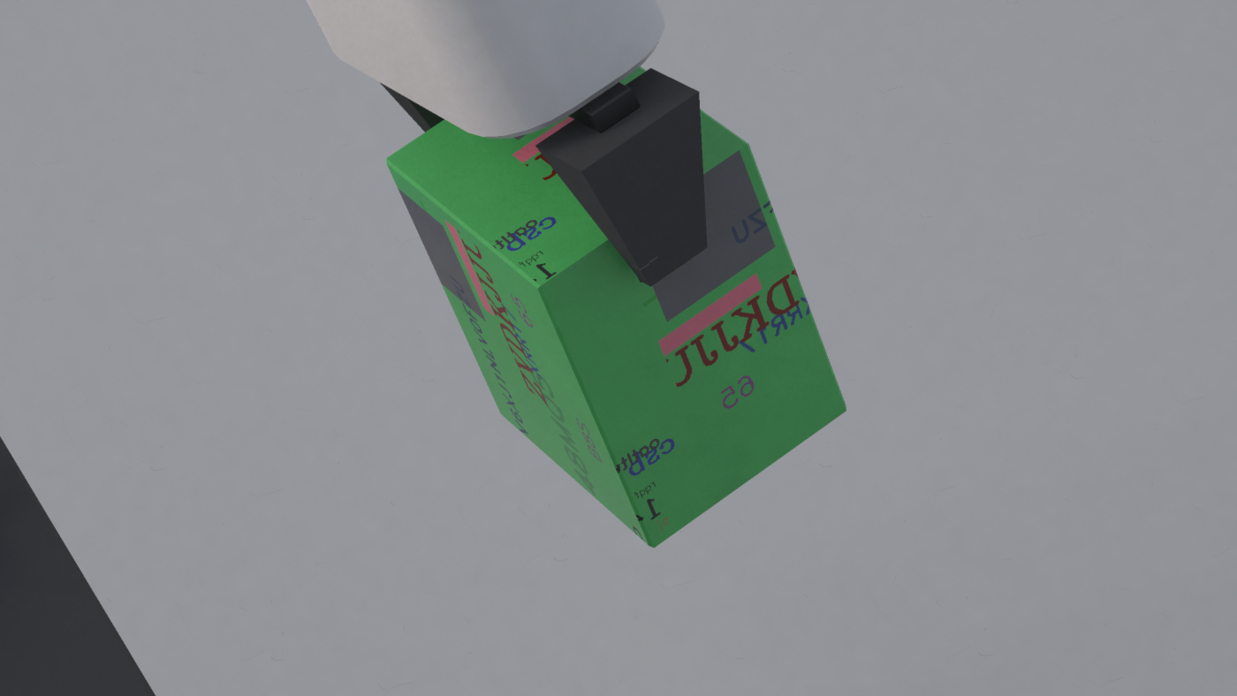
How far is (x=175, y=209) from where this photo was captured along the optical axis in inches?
117.98

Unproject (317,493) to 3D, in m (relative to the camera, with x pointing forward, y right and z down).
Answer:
(2.744, -0.221, 0.107)

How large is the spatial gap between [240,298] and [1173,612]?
2.520ft

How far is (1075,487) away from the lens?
275.9 cm

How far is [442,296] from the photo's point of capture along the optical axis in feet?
9.574

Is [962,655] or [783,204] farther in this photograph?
[783,204]

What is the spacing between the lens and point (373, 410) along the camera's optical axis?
110.82 inches

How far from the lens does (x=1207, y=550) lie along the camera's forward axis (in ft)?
8.888

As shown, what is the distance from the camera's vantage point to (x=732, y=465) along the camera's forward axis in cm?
97.9

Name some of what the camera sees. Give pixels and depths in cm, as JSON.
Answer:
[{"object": "box", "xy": [615, 342], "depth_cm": 93.8}]

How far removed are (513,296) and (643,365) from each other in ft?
0.122

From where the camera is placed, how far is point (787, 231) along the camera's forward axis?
298.5cm

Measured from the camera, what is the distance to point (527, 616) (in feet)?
8.691

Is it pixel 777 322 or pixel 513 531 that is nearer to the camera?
pixel 777 322

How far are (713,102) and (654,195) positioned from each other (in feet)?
7.278

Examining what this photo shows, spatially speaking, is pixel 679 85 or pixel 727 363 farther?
pixel 727 363

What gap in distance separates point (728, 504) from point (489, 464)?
0.181 m

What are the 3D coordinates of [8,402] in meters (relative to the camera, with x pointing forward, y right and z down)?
(2.816, -0.459, 0.041)
